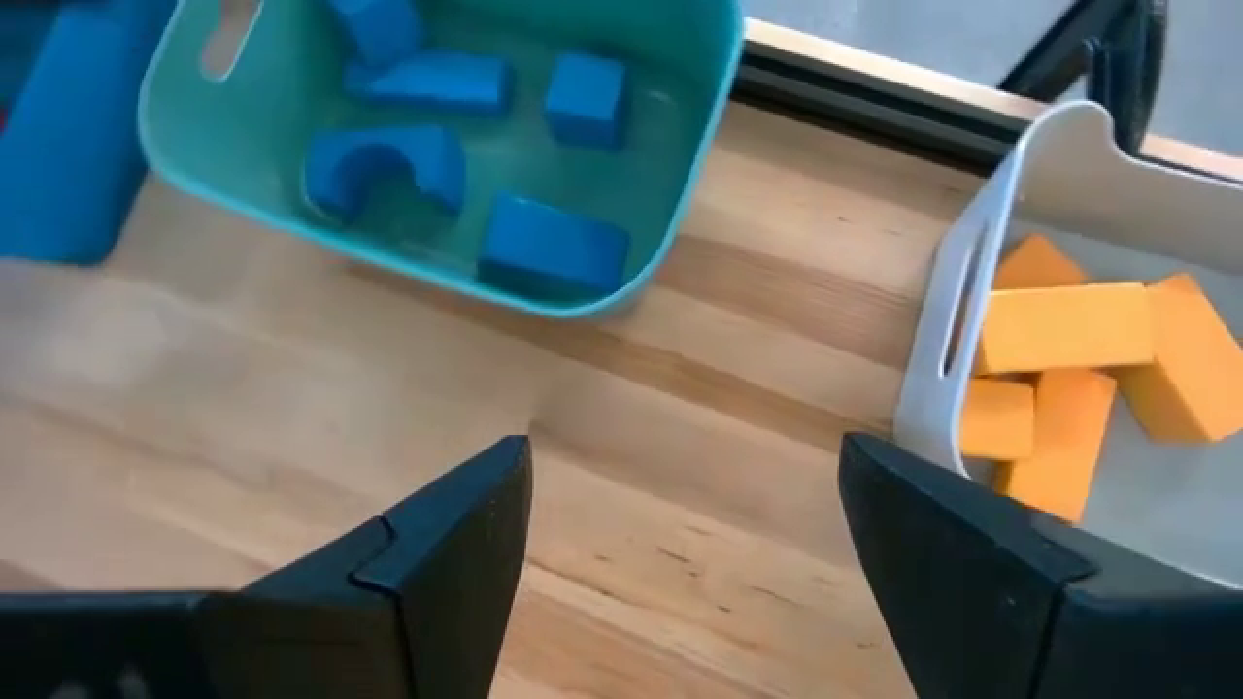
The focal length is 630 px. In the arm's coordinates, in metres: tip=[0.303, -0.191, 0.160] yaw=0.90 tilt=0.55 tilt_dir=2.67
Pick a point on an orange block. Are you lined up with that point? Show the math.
Orange block: pixel (1185, 391)
Spot straight below the gripper: (705, 464)
Error right in the picture ≈ 0.182 m
Error up in the picture ≈ 0.027 m
Picture right, in the arm's axes = (cos(yaw), sin(yaw)) = (cos(0.90), sin(0.90)) = (0.622, 0.783)
Picture up, in the arm's axes = (-sin(yaw), cos(yaw)) = (-0.783, 0.622)
Move = error right × picture right + error up × picture up = 0.182 × (0.622, 0.783) + 0.027 × (-0.783, 0.622) = (0.092, 0.159) m
Target = tip + move = (0.303, -0.191) + (0.092, 0.159) = (0.395, -0.032) m
Distance to move = √(0.092² + 0.159²) = 0.184 m
Lined up (within 0.02 m)? 0.184 ≥ 0.02, so no
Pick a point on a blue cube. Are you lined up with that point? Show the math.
Blue cube: pixel (585, 99)
Spot straight below the gripper: (705, 464)
Error right in the picture ≈ -0.048 m
Error up in the picture ≈ 0.154 m
Picture right, in the arm's axes = (cos(yaw), sin(yaw)) = (cos(0.90), sin(0.90)) = (0.622, 0.783)
Picture up, in the arm's axes = (-sin(yaw), cos(yaw)) = (-0.783, 0.622)
Move = error right × picture right + error up × picture up = -0.048 × (0.622, 0.783) + 0.154 × (-0.783, 0.622) = (-0.150, 0.058) m
Target = tip + move = (0.303, -0.191) + (-0.150, 0.058) = (0.153, -0.133) m
Distance to move = √((-0.150)² + 0.058²) = 0.161 m
Lined up (within 0.02 m)? 0.161 ≥ 0.02, so no
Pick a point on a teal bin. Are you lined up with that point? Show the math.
Teal bin: pixel (230, 127)
Spot straight below the gripper: (705, 464)
Error right in the picture ≈ -0.197 m
Error up in the picture ≈ 0.139 m
Picture right, in the arm's axes = (cos(yaw), sin(yaw)) = (cos(0.90), sin(0.90)) = (0.622, 0.783)
Picture up, in the arm's axes = (-sin(yaw), cos(yaw)) = (-0.783, 0.622)
Move = error right × picture right + error up × picture up = -0.197 × (0.622, 0.783) + 0.139 × (-0.783, 0.622) = (-0.231, -0.068) m
Target = tip + move = (0.303, -0.191) + (-0.231, -0.068) = (0.072, -0.259) m
Distance to move = √((-0.231)² + (-0.068)²) = 0.241 m
Lined up (within 0.02 m)? 0.241 ≥ 0.02, so no
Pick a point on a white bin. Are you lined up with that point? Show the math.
White bin: pixel (1146, 220)
Spot straight below the gripper: (705, 464)
Error right in the picture ≈ 0.181 m
Error up in the picture ≈ 0.098 m
Picture right, in the arm's axes = (cos(yaw), sin(yaw)) = (cos(0.90), sin(0.90)) = (0.622, 0.783)
Picture up, in the arm's axes = (-sin(yaw), cos(yaw)) = (-0.783, 0.622)
Move = error right × picture right + error up × picture up = 0.181 × (0.622, 0.783) + 0.098 × (-0.783, 0.622) = (0.036, 0.203) m
Target = tip + move = (0.303, -0.191) + (0.036, 0.203) = (0.339, 0.012) m
Distance to move = √(0.036² + 0.203²) = 0.206 m
Lined up (within 0.02 m)? 0.206 ≥ 0.02, so no
